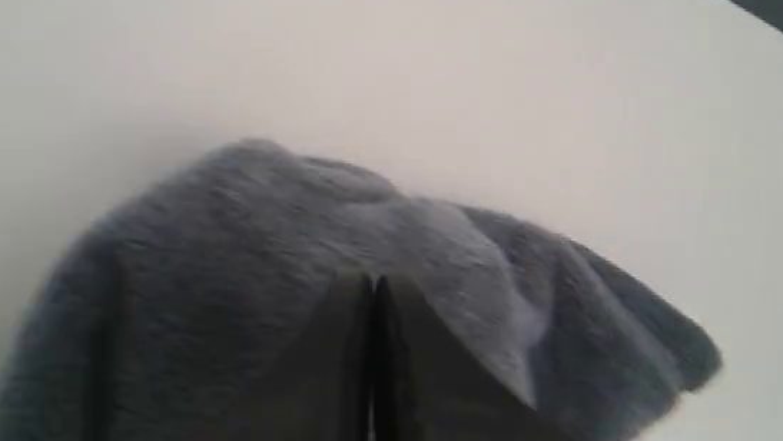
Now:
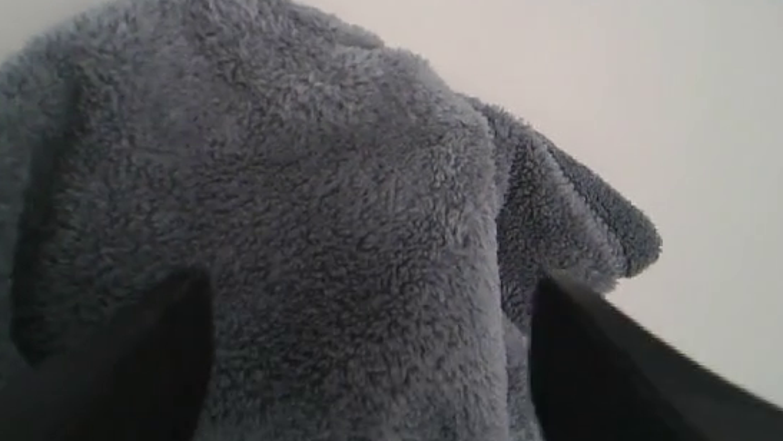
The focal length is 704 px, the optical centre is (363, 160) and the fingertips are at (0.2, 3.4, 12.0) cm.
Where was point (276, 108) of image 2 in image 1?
[297, 272]
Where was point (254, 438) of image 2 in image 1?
out of view
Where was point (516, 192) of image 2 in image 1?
[560, 309]
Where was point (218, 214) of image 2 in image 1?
[252, 384]
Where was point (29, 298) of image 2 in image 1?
out of view
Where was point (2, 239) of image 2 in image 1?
[70, 428]
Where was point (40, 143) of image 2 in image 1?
[93, 334]
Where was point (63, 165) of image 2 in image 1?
[114, 351]
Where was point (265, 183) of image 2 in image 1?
[297, 348]
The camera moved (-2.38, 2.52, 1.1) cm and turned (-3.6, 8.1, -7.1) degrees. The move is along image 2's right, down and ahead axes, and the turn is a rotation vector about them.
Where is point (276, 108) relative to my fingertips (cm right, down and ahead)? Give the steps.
Same point in image 1: (297, 272)
Lens distortion: small
With the camera's turn undone = (297, 272) rotated by (3.6, -8.1, 7.1) degrees = (185, 214)
Shift in y = 214 - 108 = 106 px
Pixels from centre = 214 - 160 = 54 px
Depth = (focal length * move down - pixels from centre * move ahead) / shift = (704 * 2.52 - 54 * 1.1) / 106 = (1774.08 - 59.4) / 106 = 1714.68 / 106 = 16.2 cm
Right of the camera = (x - centre x) * depth / focal length = (276 - 363) * 16.2 / 704 = -2.0 cm
Down from the camera = (y - centre y) * depth / focal length = (108 - 160) * 16.2 / 704 = -1.2 cm
From the fingertips = (right, down, depth) - fingertips = (-2.0, -1.2, 16.2) - (0.2, 3.4, 12.0) = (-2.2, -4.6, 4.2) cm
If I closed now, would that point be between the fingertips? no
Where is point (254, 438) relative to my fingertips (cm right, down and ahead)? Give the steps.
Same point in image 1: out of view, so can't triangulate
Depth ≈ 14.7 cm
Right of the camera = (x - centre x) * depth / focal length = (254 - 363) * 14.7 / 704 = -2.3 cm
Down from the camera = (y - centre y) * depth / focal length = (438 - 160) * 14.7 / 704 = 5.8 cm
From the fingertips = (right, down, depth) - fingertips = (-2.3, 5.8, 14.7) - (0.2, 3.4, 12.0) = (-2.5, 2.4, 2.7) cm
If I closed now, would that point be between the fingertips? no
